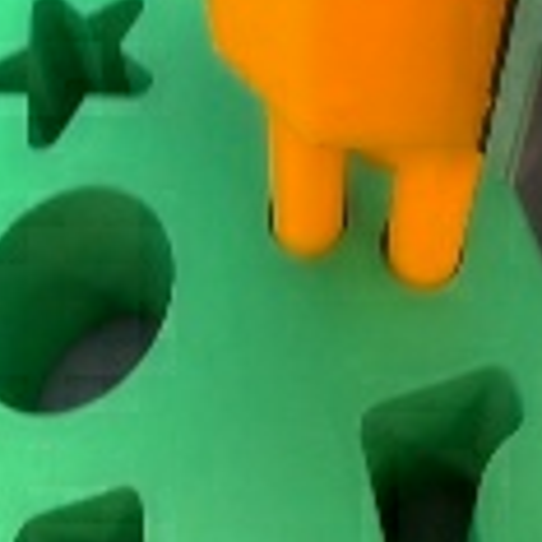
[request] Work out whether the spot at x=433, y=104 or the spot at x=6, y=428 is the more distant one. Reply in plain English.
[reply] Farther: the spot at x=6, y=428
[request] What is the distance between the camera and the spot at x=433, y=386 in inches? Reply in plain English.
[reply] Depth: 7.0 inches.
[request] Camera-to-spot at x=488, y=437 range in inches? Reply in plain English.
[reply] About 7.7 inches.
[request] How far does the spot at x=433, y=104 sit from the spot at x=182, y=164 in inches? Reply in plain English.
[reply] Straight line: 4.0 inches.
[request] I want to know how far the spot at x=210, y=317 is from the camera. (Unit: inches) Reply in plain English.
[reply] That's 7.5 inches.
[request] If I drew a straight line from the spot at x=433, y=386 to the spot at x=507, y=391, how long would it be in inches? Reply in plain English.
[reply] The distance is about 0.8 inches.
